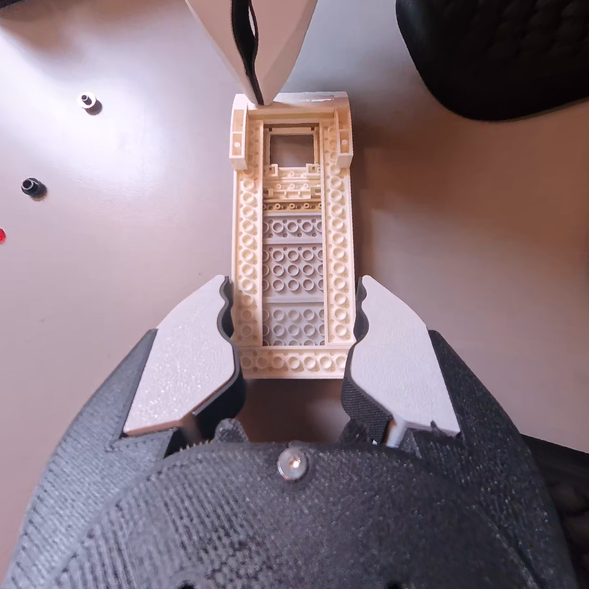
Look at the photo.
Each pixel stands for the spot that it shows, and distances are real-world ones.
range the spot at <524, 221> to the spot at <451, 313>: 7 cm
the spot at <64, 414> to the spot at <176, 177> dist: 15 cm
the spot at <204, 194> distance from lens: 15 cm
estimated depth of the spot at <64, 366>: 14 cm
